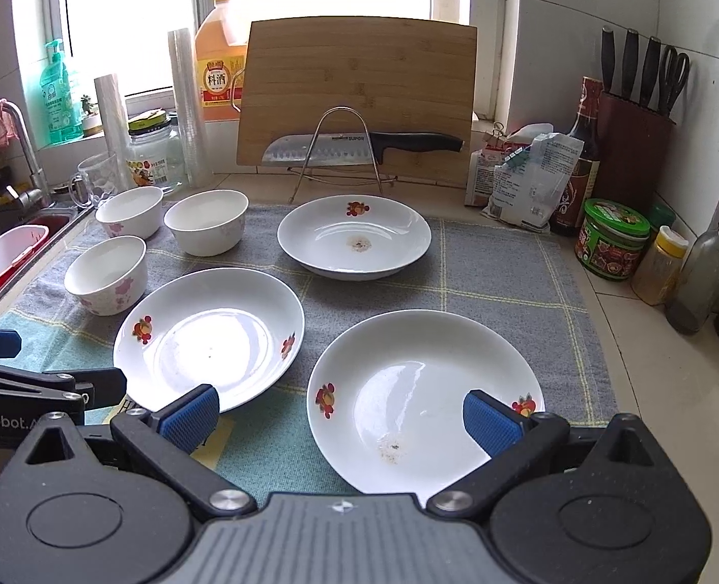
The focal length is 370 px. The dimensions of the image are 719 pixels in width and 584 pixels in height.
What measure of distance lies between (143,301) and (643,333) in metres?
0.56

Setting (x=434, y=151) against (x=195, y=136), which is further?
(x=195, y=136)

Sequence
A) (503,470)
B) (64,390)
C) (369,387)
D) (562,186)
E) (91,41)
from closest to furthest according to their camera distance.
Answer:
(503,470)
(64,390)
(369,387)
(562,186)
(91,41)

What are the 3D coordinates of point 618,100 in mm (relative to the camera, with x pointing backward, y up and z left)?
(-385, 267, -362)

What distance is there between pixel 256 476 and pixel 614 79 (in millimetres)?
687

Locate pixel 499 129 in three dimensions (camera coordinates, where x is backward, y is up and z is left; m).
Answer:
(-0.563, 0.271, -0.236)

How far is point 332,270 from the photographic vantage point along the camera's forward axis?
380 mm

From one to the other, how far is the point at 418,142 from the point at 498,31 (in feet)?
1.01

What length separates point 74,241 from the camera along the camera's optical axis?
0.50m

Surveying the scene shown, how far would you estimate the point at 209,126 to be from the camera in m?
0.61

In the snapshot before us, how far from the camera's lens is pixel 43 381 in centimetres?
9.6

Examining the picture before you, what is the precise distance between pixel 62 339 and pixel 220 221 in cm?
26.3

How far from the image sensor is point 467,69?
462mm

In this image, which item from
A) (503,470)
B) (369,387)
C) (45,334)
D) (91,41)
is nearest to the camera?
(503,470)

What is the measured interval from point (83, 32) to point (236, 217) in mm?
850

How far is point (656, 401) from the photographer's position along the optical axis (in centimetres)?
28.3

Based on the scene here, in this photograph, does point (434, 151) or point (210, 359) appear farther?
point (434, 151)

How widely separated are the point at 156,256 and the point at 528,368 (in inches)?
17.58

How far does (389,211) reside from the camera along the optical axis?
0.49 meters

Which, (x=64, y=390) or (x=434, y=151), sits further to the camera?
(x=434, y=151)

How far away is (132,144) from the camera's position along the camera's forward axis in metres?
0.55

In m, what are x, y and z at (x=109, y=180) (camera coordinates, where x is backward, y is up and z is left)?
(-0.550, 0.205, 0.444)

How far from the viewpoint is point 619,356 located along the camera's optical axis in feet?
1.09
